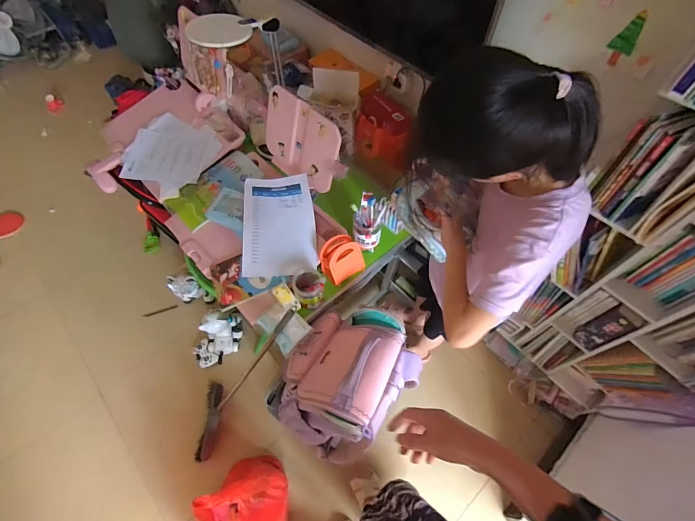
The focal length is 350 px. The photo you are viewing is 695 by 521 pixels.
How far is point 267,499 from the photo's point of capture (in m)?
1.078

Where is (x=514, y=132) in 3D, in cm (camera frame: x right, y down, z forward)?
(20.9, -16.1, 44.1)

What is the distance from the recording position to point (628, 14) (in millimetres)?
714

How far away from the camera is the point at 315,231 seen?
3.342 feet

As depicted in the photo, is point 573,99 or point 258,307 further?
point 258,307

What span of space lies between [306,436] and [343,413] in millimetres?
190

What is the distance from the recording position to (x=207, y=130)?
4.130 ft

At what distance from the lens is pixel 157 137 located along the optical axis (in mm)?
1280

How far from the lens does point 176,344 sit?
1497 millimetres

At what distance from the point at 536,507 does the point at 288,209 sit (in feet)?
2.841

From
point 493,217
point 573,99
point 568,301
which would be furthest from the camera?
point 568,301

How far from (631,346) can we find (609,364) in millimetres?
133

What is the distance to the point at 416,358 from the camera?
2.838ft

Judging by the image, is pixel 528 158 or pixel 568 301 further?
pixel 568 301

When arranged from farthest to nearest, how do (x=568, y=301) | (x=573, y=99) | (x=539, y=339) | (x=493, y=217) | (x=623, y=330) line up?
(x=539, y=339) → (x=568, y=301) → (x=623, y=330) → (x=493, y=217) → (x=573, y=99)

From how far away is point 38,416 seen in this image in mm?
1399

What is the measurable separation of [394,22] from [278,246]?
1.255 meters

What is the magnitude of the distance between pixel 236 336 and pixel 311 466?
1.928 feet

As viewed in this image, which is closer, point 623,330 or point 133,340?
point 623,330

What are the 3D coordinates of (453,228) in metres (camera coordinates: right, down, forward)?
(0.203, -0.061, 0.675)

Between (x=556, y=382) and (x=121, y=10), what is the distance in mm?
2450

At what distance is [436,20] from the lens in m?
1.636

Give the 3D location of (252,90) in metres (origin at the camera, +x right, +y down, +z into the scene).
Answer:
(-0.398, -0.714, 1.454)
